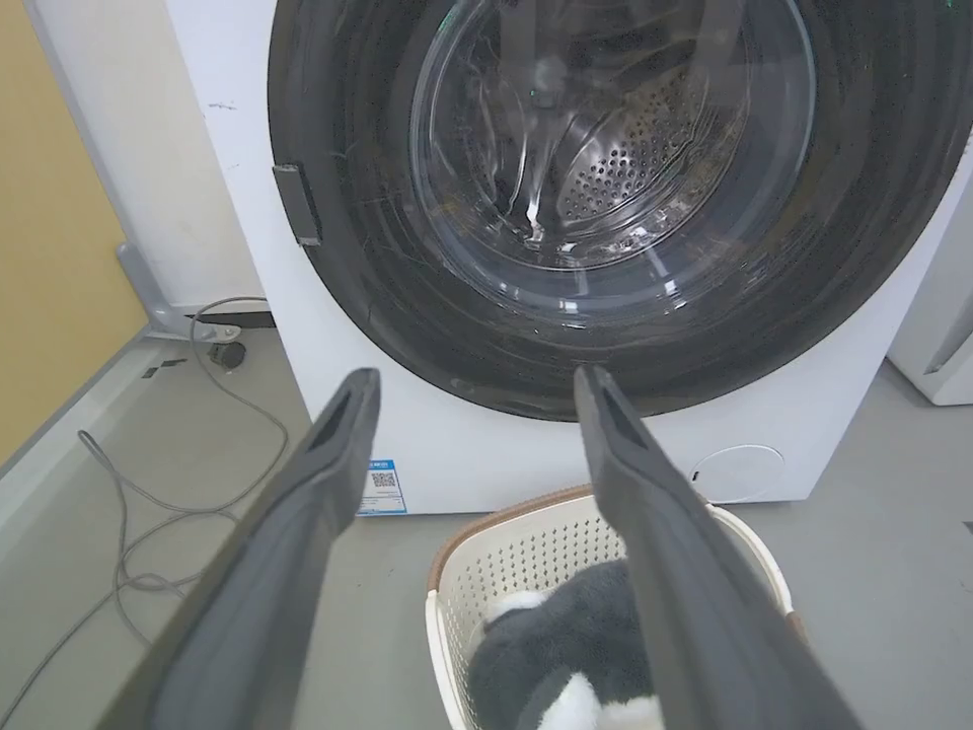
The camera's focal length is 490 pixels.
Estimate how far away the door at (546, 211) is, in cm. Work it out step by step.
Physical size ≈ 47.8 cm
Endpoints: (285, 211), (936, 211)
Apparent size = 936 - 285 = 651 px
Depth = focal length * physical size / apparent size = 490 * 47.8 / 651 = 36.0 cm
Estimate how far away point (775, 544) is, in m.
0.61
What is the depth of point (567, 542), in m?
0.55
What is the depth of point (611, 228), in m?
0.46
